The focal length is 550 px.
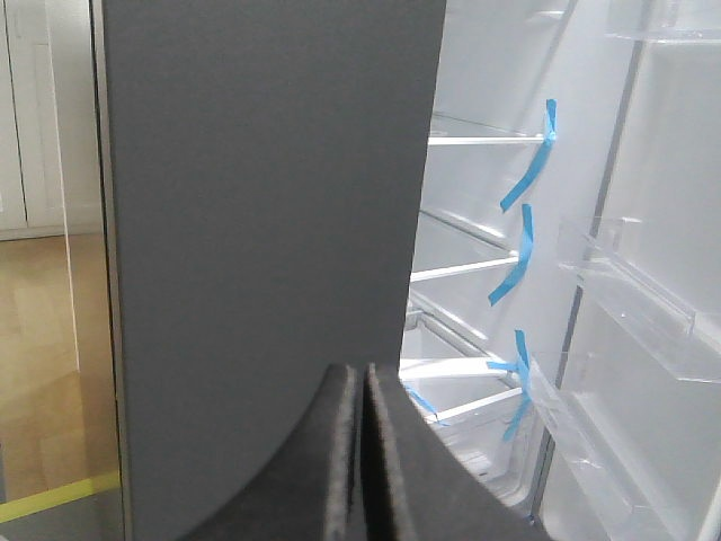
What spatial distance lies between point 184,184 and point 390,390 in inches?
22.81

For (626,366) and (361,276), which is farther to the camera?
(626,366)

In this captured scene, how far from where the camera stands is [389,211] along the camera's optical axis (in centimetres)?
78.7

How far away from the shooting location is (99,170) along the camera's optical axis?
0.62 metres

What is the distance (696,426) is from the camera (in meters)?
0.89

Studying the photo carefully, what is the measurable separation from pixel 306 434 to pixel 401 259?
0.75 meters

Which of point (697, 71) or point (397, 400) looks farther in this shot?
point (697, 71)

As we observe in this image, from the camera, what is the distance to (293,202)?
71.0cm

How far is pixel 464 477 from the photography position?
0.239 feet

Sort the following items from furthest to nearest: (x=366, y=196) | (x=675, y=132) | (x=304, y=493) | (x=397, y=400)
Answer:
(x=675, y=132)
(x=366, y=196)
(x=397, y=400)
(x=304, y=493)

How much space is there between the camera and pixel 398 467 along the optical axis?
0.250 feet

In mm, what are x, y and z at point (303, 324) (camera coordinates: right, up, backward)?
(-81, -106, -779)

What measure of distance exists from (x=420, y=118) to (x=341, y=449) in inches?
28.20

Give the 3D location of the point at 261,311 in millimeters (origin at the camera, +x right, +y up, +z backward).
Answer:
(-132, -84, -736)

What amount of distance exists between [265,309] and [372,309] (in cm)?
17.4

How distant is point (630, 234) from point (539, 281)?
9.63 inches

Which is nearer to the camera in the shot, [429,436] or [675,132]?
[429,436]

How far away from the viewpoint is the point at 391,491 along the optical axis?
71mm

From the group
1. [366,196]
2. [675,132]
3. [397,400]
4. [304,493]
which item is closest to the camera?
[304,493]

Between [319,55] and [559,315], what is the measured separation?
81.4 centimetres

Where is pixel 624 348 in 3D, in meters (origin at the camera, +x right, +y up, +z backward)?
(0.510, -0.195, -1.085)

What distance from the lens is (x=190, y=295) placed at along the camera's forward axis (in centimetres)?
67.3

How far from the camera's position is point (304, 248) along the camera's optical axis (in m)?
0.74
